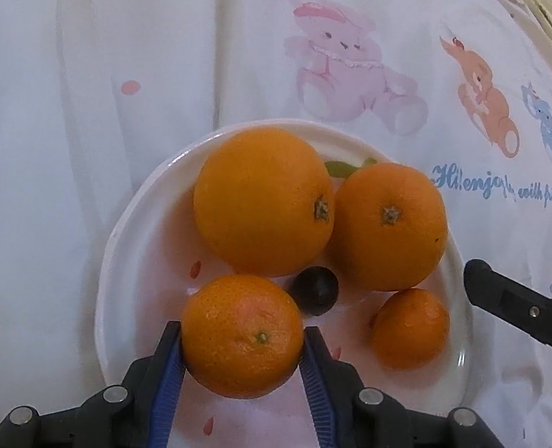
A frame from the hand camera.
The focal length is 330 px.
viewer distance to the smaller mandarin (cm): 13.8
true distance the surface at (450, 225) to the printed white cloth at (28, 150) (cm): 25.1
largest orange (x, y): (261, 200)
lens-to-plate at (134, 240) distance (cm): 12.3
